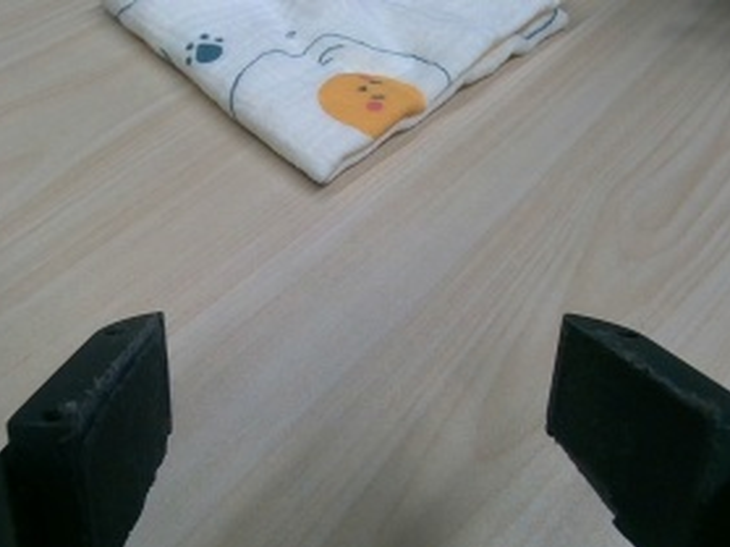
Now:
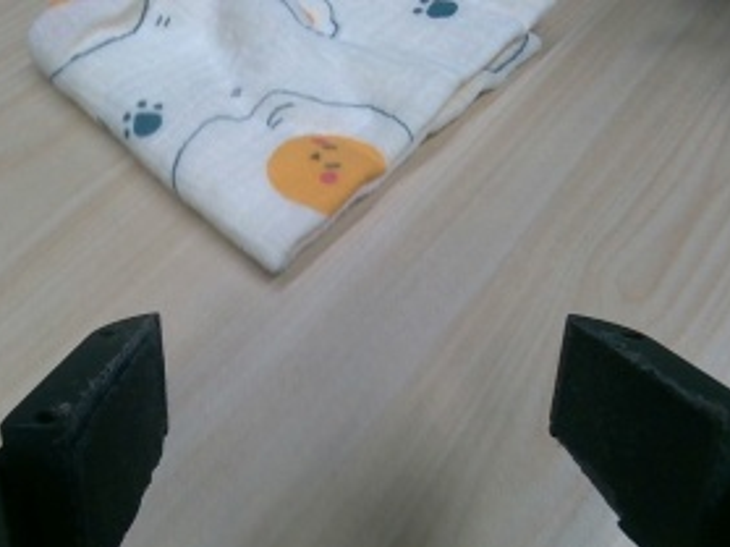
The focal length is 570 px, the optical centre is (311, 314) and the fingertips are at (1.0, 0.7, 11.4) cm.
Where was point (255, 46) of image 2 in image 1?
out of view
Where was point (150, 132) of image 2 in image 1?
[211, 59]
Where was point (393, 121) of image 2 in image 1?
[434, 67]
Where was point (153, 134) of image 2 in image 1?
[213, 61]
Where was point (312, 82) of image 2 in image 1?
[361, 29]
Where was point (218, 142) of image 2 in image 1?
[274, 71]
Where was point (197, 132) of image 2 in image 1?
[255, 61]
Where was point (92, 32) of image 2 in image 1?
out of view
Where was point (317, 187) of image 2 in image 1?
[364, 113]
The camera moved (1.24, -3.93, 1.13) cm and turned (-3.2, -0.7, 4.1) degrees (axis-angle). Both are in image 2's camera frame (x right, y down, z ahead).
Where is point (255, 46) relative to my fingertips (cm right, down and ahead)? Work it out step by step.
In image 1: out of view, so can't triangulate
Estimated depth ≈ 20.1 cm
Right of the camera = (x - centre x) * depth / focal length = (255 - 311) * 20.1 / 570 = -2.0 cm
Down from the camera = (y - centre y) * depth / focal length = (46 - 314) * 20.1 / 570 = -9.5 cm
Offset = (right, down, depth) - fingertips = (-2.0, -9.5, 20.1) - (1.0, 0.7, 11.4) = (-3.0, -10.2, 8.7) cm
Would closing now pinch that exact spot? no
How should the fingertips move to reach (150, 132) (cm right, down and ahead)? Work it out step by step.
In image 1: (211, 59)
Lens distortion: small
With the camera's turn undone = (211, 59) rotated by (3.2, 0.7, -4.1) degrees = (196, 28)
Shift in y = 28 - 132 = -104 px
Pixels from centre = 28 - 314 = -286 px
Depth = (focal length * move down - pixels from centre * move ahead) / shift = (570 * (-3.93) - (-286) * 1.13) / (-104) = (-2240.1 - (-323.18)) / (-104) = -1916.92 / (-104) = 18.4 cm
Right of the camera = (x - centre x) * depth / focal length = (150 - 311) * 18.4 / 570 = -5.2 cm
Down from the camera = (y - centre y) * depth / focal length = (132 - 314) * 18.4 / 570 = -5.9 cm
Offset = (right, down, depth) - fingertips = (-5.2, -5.9, 18.4) - (1.0, 0.7, 11.4) = (-6.2, -6.6, 7.0) cm
Would closing now pinch that exact spot? no
